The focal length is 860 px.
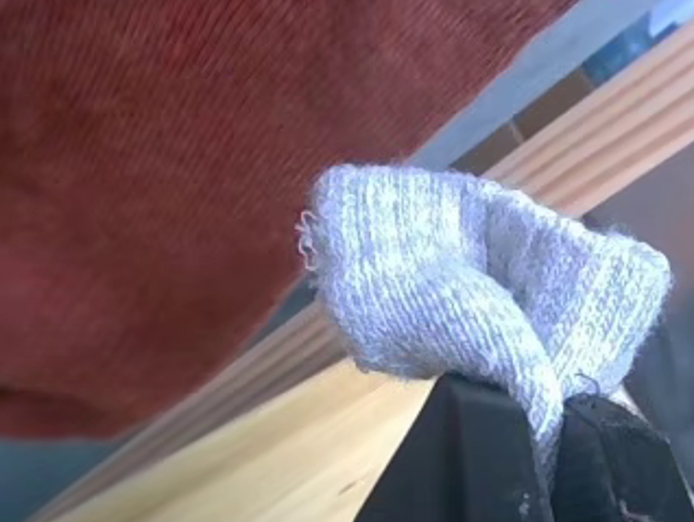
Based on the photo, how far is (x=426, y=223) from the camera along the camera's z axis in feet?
0.34

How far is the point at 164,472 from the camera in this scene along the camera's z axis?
32.4 centimetres

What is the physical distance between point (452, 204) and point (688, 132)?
27.4 cm

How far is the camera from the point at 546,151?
38.5 cm

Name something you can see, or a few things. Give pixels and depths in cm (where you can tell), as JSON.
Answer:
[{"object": "rust red sock", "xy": [162, 77]}, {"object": "grey sock", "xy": [474, 280], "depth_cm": 9.4}]

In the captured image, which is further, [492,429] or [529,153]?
[529,153]

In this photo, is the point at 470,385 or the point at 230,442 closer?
the point at 470,385

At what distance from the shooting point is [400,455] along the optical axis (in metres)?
0.07

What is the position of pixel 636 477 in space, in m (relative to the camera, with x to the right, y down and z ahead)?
(0.024, 0.018, 0.069)

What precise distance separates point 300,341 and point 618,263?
390 millimetres

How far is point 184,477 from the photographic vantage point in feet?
1.07

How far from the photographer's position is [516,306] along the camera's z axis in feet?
0.33

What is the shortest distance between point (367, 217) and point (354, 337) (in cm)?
1.5

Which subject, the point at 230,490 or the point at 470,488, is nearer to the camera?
the point at 470,488

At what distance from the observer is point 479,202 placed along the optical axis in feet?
0.35

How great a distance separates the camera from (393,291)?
9.5cm

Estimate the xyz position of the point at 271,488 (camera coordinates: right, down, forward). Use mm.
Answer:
(-30, 91, 342)

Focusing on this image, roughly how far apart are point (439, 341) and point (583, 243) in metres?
0.03
